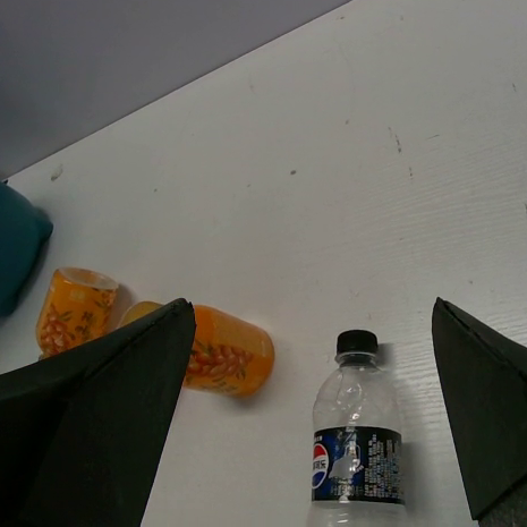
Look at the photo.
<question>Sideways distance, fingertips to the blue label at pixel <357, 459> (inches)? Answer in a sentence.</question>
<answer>The TCP must translate sideways to align with the blue label at pixel <357, 459>, by 0.9 in right.</answer>
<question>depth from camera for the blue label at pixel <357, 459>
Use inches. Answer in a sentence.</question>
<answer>From where the picture was taken, the blue label at pixel <357, 459> is about 10.2 in away.</answer>
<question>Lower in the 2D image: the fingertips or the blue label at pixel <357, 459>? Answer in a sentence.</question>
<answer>In the 2D image, the blue label at pixel <357, 459> appears lower than the fingertips.</answer>
